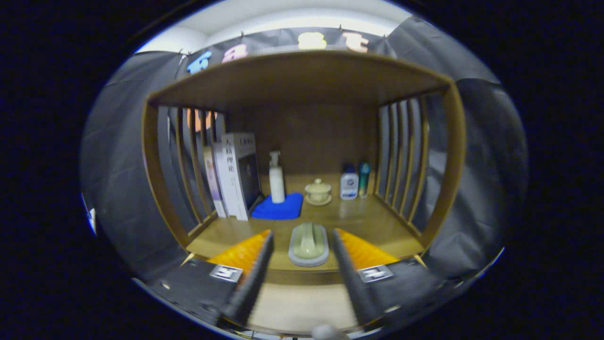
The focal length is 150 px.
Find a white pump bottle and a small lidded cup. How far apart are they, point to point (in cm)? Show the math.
White pump bottle: at (276, 177), depth ≈ 48.1 cm
Small lidded cup: at (318, 191), depth ≈ 45.7 cm
Difference across the image ≈ 13.9 cm
Depth difference = 48.1 - 45.7 = 2.4 cm
Distance = sqrt(difference across the image^2 + depth difference^2) = sqrt(13.9^2 + 2.4^2) = 14.1 cm
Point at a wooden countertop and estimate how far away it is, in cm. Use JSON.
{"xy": [373, 226], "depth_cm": 33.6}
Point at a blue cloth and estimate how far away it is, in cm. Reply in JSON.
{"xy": [279, 208], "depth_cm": 43.3}
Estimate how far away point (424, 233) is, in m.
0.219
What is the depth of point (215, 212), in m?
0.389
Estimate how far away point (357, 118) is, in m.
0.470
